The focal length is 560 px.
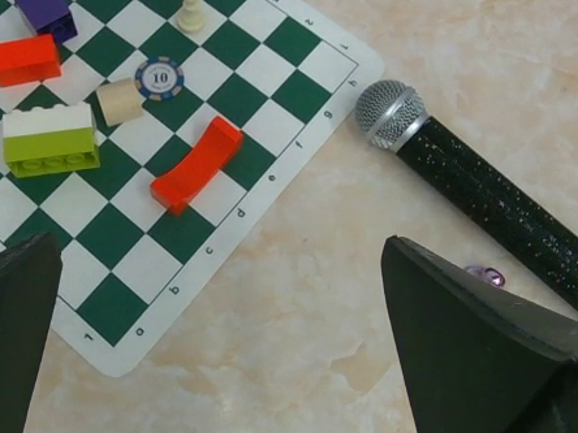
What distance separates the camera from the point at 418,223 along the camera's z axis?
1.454 feet

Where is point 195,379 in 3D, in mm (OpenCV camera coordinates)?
(-64, 110, 384)

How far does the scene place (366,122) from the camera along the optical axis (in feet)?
1.388

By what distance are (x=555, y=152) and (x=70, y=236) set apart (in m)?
0.387

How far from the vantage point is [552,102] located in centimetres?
49.4

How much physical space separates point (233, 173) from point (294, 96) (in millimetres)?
84

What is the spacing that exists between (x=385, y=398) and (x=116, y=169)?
0.827 ft

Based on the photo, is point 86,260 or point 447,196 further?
point 447,196

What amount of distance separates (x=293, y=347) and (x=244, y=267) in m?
0.066

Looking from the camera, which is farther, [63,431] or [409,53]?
[409,53]

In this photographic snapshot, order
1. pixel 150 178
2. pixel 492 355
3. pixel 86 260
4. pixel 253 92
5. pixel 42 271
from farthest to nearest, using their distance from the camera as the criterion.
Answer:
pixel 253 92
pixel 150 178
pixel 86 260
pixel 42 271
pixel 492 355

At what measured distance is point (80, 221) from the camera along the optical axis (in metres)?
0.400

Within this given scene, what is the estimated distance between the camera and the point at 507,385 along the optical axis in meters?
0.091

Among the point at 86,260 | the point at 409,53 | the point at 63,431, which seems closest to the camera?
the point at 63,431

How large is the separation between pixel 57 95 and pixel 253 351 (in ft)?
0.817

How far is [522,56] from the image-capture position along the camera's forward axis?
50.4 cm

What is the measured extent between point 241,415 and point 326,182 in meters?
0.180

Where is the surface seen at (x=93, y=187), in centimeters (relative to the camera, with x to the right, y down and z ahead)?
(-14.7, -2.1, 40.8)

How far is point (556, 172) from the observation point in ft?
1.556

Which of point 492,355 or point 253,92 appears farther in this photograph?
point 253,92

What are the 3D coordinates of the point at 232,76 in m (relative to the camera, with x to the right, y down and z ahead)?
(-0.047, -0.115, 0.454)

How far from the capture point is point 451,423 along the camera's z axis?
11.2 centimetres

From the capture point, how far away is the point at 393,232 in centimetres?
43.8
